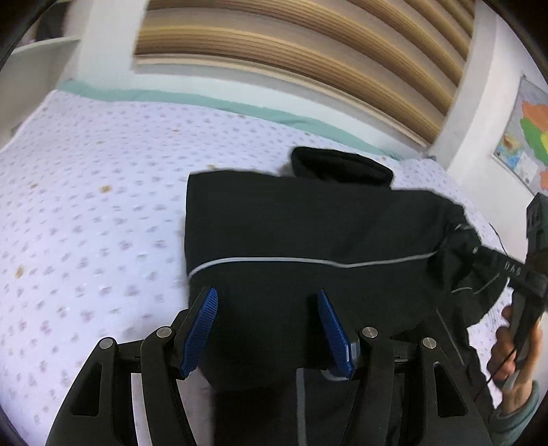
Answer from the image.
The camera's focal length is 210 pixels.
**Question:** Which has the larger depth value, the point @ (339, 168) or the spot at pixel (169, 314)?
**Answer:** the point @ (339, 168)

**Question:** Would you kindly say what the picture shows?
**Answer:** It shows a black garment with pale trim on a patterned white sheet, with black robotic gripper parts around it.

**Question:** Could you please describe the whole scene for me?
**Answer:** A black garment with thin pale trim lies on a white surface with a repeating grey pattern, which looks like a bedsheet. Black gripper parts reach in from the bottom edge, and more dark robotic parts are visible at the right. Behind the patterned surface is a curved, slatted tan panel against a pale background.

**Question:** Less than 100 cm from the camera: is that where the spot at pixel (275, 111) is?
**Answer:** yes

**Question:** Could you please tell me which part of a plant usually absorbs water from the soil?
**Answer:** The roots.

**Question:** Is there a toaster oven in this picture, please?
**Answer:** No, there isn't.

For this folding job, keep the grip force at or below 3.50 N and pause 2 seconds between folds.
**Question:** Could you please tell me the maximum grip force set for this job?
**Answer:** The maximum grip force is 3.50 N.

